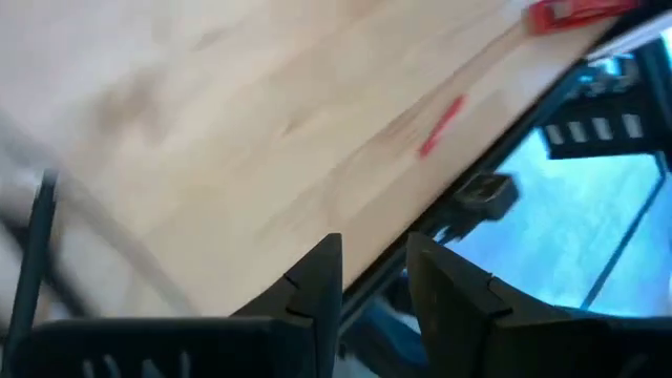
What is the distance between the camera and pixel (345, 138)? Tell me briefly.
It's about 12.1 inches away.

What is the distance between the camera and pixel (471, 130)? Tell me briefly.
It's about 15.1 inches away.

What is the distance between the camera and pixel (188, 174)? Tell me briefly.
It's about 9.8 inches away.

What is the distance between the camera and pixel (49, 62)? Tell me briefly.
It's about 8.3 inches away.

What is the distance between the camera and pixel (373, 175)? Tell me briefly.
It's about 12.7 inches away.

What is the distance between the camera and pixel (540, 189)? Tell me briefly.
It's about 65.7 inches away.

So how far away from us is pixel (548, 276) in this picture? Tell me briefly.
About 67.8 inches from the camera.

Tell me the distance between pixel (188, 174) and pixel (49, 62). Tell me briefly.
About 4.1 inches.

